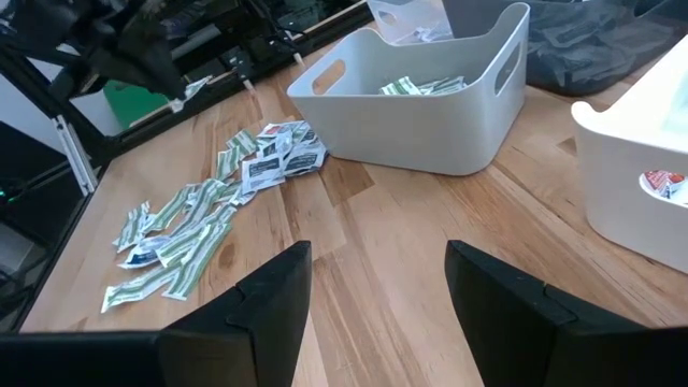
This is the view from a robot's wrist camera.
Sideways adjustment for the white bin seen at x=433, y=133?
Lining my fingers up with the white bin seen at x=433, y=133 takes a sideways move of 5.2 centimeters to the right.
Please estimate how far the white bin seen at x=433, y=133 lies ahead of the gripper tips along its pointing axis.
The fingertips would draw even with the white bin seen at x=433, y=133 after a forward move of 16.2 centimeters.
